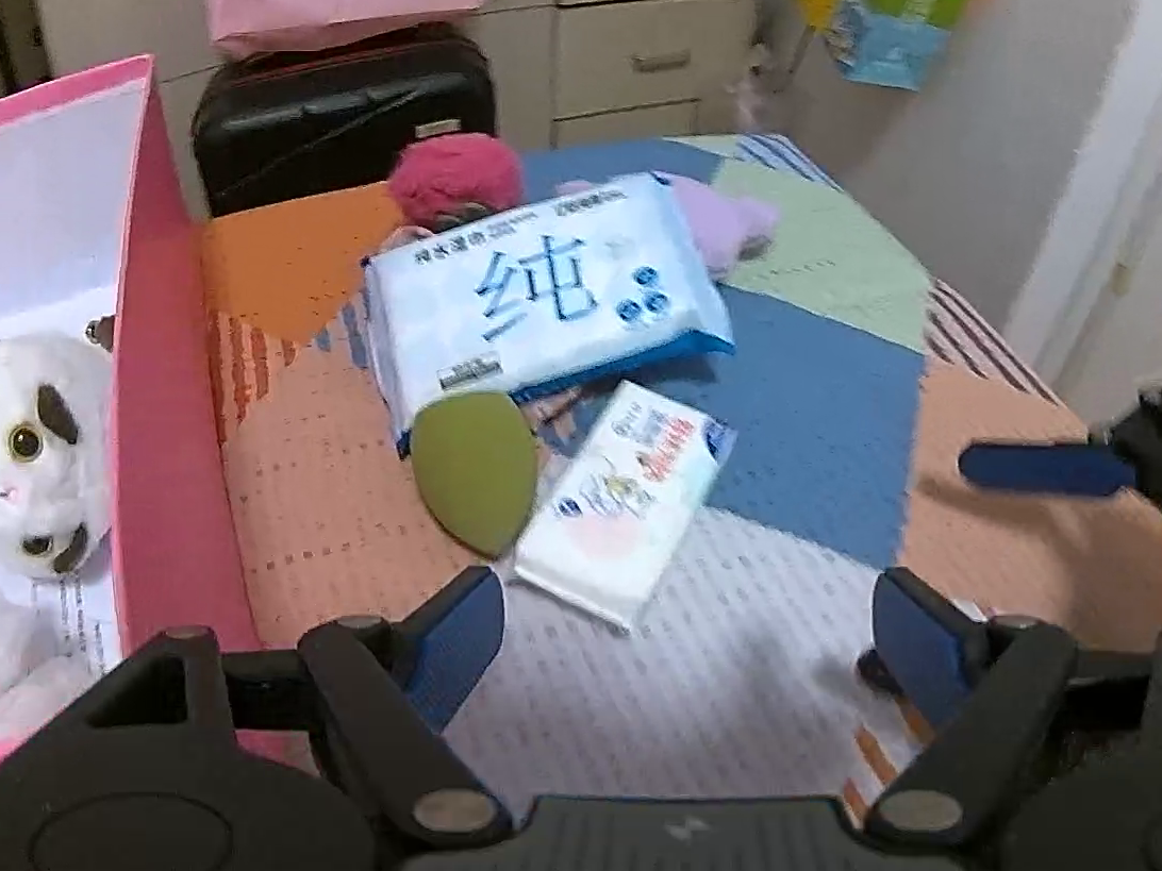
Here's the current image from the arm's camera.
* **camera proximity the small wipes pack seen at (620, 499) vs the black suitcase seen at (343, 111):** small wipes pack
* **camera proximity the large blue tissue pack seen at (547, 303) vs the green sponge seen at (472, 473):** green sponge
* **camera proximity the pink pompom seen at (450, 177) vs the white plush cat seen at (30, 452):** white plush cat
